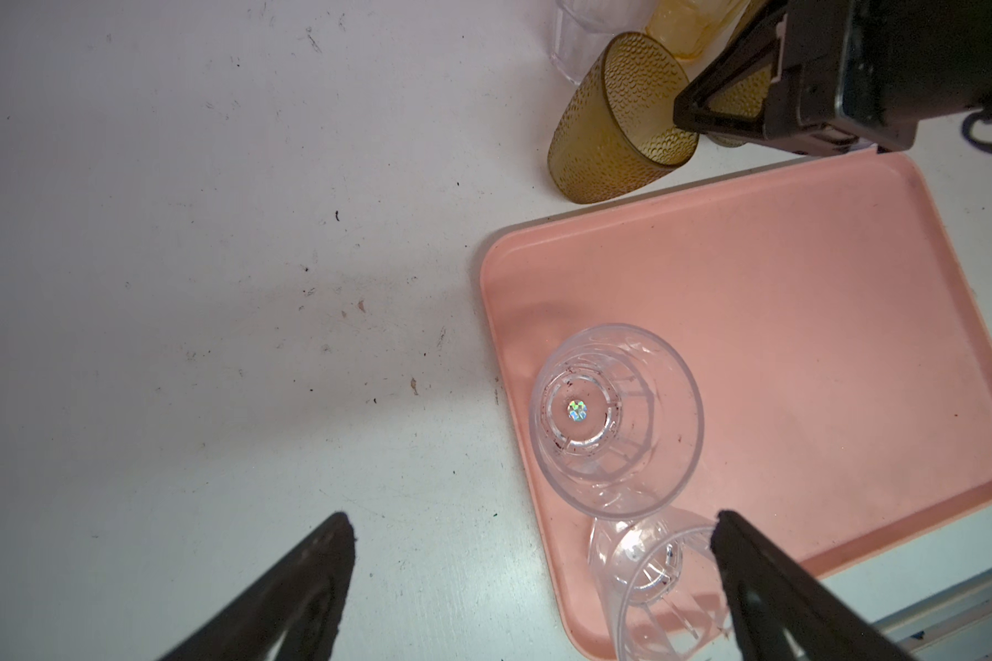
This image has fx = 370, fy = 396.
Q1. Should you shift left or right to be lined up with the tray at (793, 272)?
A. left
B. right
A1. B

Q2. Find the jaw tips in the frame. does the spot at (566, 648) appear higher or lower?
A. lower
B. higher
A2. A

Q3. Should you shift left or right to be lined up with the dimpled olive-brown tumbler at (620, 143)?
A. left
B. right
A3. B

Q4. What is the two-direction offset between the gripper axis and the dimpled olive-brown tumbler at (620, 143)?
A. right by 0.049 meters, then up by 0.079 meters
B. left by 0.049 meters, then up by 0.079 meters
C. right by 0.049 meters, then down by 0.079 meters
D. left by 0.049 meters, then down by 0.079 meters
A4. A

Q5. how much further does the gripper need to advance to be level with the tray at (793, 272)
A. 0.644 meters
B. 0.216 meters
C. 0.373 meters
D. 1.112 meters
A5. B

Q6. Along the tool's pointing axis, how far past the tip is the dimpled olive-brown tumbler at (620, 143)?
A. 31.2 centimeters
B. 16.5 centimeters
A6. B

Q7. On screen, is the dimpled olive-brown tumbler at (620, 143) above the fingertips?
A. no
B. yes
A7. B

